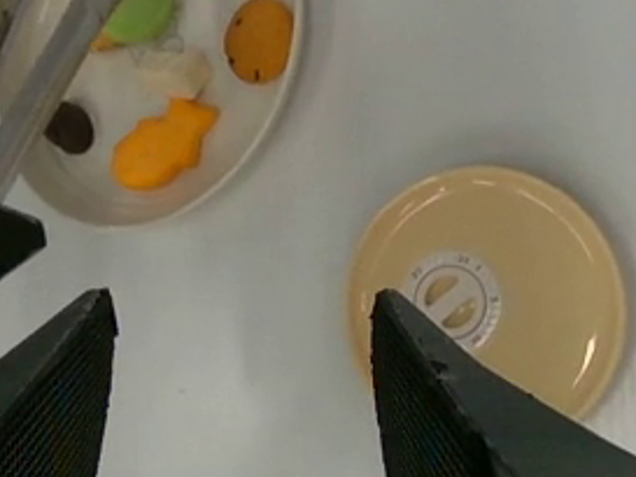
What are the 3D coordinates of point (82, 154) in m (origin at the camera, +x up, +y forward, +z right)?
(0.046, 0.495, -0.130)

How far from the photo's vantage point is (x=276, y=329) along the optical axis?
432 mm

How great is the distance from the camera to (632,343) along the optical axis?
35.9cm

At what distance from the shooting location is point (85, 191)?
0.485m

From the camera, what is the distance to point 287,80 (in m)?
0.421

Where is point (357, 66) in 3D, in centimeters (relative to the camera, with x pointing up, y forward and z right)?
(8.1, 42.6, 1.8)

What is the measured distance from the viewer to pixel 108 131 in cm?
48.8

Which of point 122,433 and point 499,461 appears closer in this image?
point 499,461

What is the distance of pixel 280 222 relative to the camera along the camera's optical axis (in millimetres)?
436

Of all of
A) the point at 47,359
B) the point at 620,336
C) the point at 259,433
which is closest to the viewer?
the point at 47,359

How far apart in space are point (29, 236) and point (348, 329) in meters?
0.145

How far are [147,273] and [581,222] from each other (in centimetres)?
22.0

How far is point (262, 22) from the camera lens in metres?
0.439

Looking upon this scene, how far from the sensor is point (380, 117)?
418 millimetres

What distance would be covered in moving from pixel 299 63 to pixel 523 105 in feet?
0.369

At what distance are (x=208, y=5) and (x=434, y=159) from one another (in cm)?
15.1

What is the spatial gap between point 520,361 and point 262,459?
0.433 feet

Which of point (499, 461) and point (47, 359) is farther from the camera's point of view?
point (47, 359)

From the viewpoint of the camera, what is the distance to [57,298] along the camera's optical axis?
0.497 meters

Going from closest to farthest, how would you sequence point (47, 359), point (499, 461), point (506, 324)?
point (499, 461) → point (47, 359) → point (506, 324)

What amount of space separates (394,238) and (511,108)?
2.92 inches

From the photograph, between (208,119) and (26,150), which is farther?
(208,119)

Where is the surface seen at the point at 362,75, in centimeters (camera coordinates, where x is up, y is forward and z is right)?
(7.6, 42.4, 2.0)
